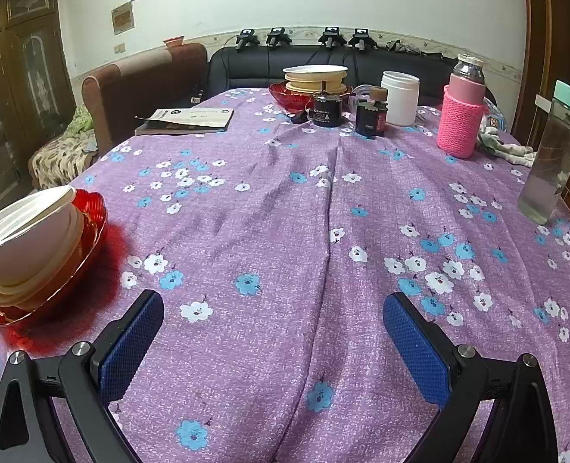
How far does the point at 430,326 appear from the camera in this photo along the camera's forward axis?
8.0 centimetres

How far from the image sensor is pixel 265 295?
20.4cm

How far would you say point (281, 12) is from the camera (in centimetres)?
128.1

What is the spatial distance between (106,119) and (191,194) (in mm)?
1195

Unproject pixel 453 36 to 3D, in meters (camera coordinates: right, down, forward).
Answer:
(1.052, -1.164, 1.034)

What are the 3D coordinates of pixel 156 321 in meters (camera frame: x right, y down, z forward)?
(-0.053, 0.038, 0.098)

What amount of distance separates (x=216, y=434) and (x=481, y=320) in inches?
8.52

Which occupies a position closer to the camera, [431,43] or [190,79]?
[431,43]

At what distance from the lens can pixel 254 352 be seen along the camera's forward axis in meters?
0.17

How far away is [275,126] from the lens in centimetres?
47.1

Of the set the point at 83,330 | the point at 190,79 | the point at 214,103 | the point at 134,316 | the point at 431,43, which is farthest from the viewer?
the point at 190,79

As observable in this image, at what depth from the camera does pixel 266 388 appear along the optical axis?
14.8 cm

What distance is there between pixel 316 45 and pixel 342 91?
120.3 centimetres

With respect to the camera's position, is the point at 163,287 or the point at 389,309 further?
the point at 163,287

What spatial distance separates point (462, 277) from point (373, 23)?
1.66m

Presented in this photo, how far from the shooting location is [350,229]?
25.5 cm

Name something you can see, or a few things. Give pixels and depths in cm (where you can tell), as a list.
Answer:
- pink-sleeved bottle (462,116): 33.1 cm
- flowered tablecloth (276,207): 28.7 cm
- clear bottle (552,160)
- white jar (399,104): 44.9 cm
- booklet (186,119): 49.9 cm

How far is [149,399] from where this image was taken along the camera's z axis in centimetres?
13.5
